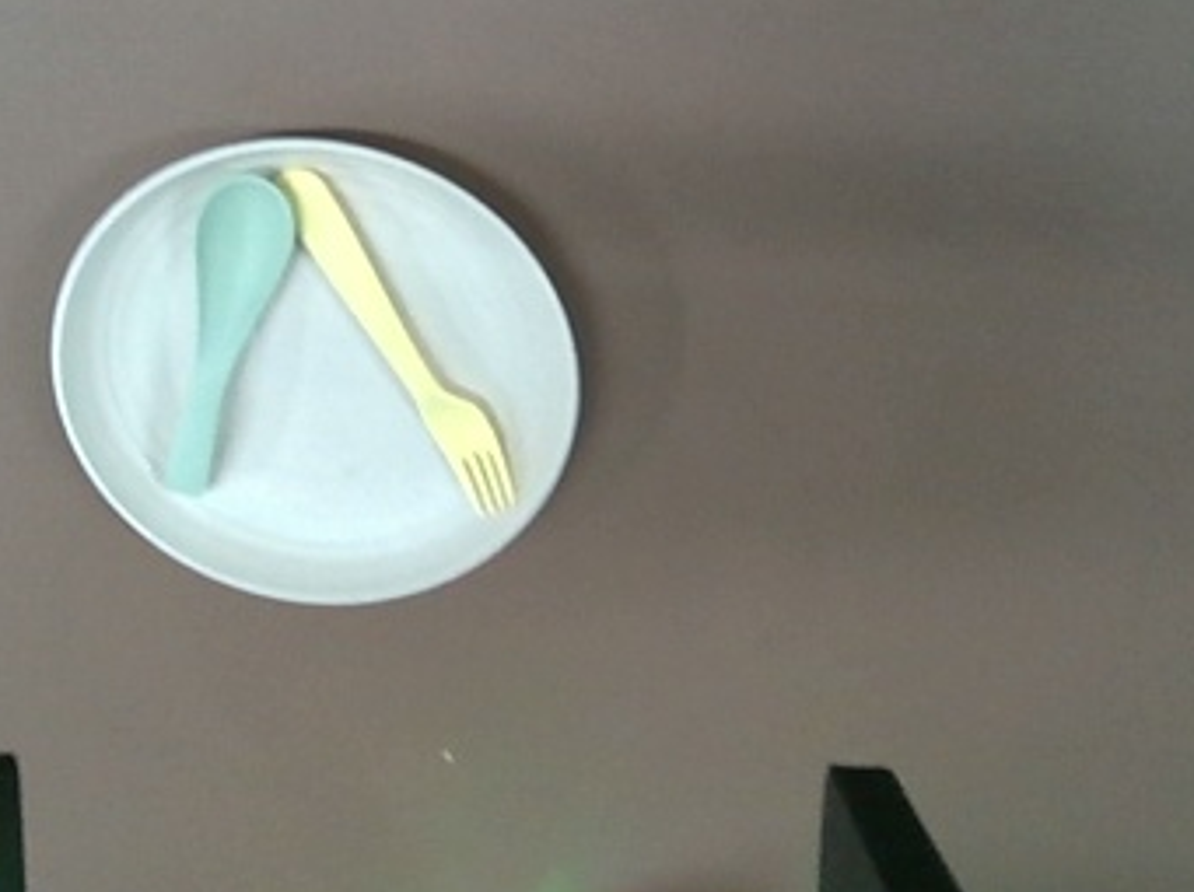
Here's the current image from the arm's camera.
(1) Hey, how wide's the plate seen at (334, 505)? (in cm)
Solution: My estimate is 20.0 cm.
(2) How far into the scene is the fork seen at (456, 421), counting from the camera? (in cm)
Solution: It's 53.8 cm away.
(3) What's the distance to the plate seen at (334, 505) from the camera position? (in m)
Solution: It's about 0.563 m away.
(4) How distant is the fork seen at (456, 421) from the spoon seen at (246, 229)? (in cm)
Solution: The distance is about 11.2 cm.
